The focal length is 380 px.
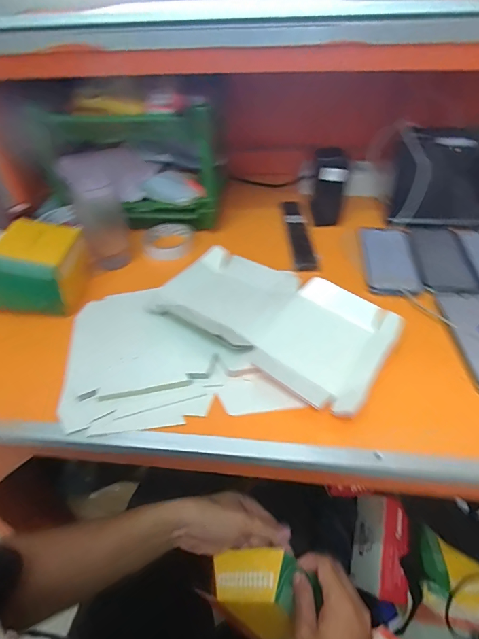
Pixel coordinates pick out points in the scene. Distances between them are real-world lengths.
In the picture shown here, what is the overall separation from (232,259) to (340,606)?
447 mm

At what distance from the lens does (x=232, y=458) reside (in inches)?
16.01

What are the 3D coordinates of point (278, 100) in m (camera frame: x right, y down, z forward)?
(0.072, -0.407, 0.687)

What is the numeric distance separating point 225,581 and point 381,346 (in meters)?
0.336

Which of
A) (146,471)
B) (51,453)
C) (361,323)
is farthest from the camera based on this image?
(146,471)

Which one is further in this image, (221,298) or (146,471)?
(146,471)

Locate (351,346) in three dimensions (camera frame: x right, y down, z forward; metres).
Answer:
(0.144, 0.032, 0.500)

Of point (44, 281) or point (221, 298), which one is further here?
point (221, 298)

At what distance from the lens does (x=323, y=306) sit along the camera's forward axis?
0.530 metres

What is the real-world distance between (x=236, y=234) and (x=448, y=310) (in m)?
0.355

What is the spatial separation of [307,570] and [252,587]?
2.70 inches

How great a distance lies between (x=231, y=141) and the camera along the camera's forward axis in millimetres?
707

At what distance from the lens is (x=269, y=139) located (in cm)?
75.3

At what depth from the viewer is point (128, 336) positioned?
514 millimetres

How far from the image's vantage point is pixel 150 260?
0.655 m

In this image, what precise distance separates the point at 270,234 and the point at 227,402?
1.140 feet

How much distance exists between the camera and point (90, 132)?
1.919 feet

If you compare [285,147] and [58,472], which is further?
[285,147]

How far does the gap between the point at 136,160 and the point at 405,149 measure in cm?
45.8

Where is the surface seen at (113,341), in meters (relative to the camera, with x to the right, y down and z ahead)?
(-0.168, 0.027, 0.511)

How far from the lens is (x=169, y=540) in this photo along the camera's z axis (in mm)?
450

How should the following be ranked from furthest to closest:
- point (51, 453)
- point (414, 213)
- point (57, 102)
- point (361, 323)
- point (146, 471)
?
point (146, 471), point (414, 213), point (57, 102), point (361, 323), point (51, 453)

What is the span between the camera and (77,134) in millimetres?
596
